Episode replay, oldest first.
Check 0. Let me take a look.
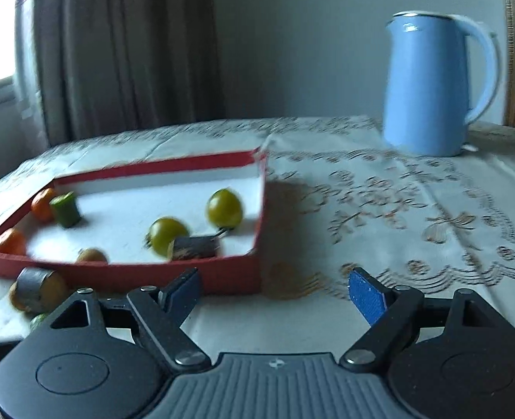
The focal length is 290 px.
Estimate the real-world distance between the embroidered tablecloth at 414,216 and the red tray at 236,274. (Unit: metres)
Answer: Going straight from the embroidered tablecloth at 414,216 to the red tray at 236,274 covers 0.182 m.
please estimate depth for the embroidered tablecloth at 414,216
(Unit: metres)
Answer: The picture puts the embroidered tablecloth at 414,216 at a depth of 0.252 m.
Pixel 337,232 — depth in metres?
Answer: From where the picture was taken, pixel 337,232 is about 0.249 m away.
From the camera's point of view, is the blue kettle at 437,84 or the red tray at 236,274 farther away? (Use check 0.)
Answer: Between the red tray at 236,274 and the blue kettle at 437,84, the one lying at greater depth is the blue kettle.
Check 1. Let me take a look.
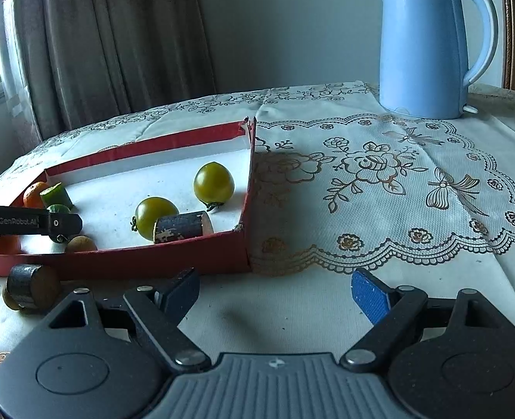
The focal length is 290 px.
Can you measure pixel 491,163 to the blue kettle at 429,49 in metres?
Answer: The direct distance between pixel 491,163 and the blue kettle at 429,49 works out to 0.193 m.
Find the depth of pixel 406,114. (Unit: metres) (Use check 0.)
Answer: The z-distance from the camera to pixel 406,114 is 0.394 m.
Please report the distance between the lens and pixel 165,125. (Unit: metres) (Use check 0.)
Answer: The camera is separated from pixel 165,125 by 1.127 m.
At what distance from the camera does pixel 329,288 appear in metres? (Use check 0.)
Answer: The picture puts pixel 329,288 at a depth of 0.193 m.
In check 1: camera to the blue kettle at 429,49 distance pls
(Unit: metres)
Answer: The range from the camera to the blue kettle at 429,49 is 0.312 m.
